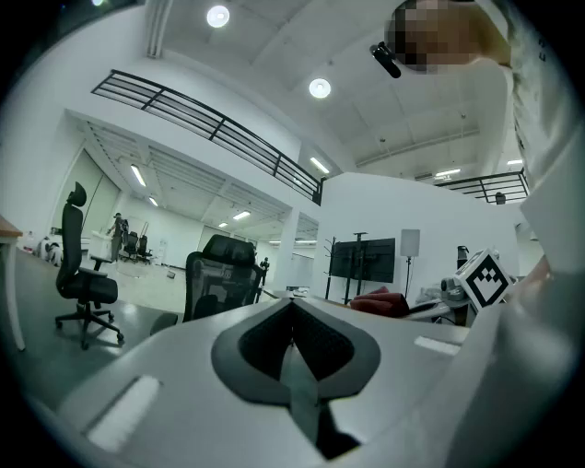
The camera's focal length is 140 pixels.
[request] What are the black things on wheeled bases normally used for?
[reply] Sitting at a desk.
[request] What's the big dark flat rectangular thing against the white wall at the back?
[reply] It's a large flat-screen display.
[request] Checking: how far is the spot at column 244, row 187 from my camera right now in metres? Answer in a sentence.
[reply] The camera sees the spot at column 244, row 187 at a depth of 2.56 meters.
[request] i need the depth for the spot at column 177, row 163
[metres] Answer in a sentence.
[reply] The spot at column 177, row 163 has a depth from the camera of 2.25 meters.
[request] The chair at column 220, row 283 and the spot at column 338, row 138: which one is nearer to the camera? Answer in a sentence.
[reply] When the chair at column 220, row 283 and the spot at column 338, row 138 are compared by distance to the camera, the closer is the chair at column 220, row 283.
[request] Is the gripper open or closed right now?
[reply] The gripper looks closed, with its finger tips meeting.
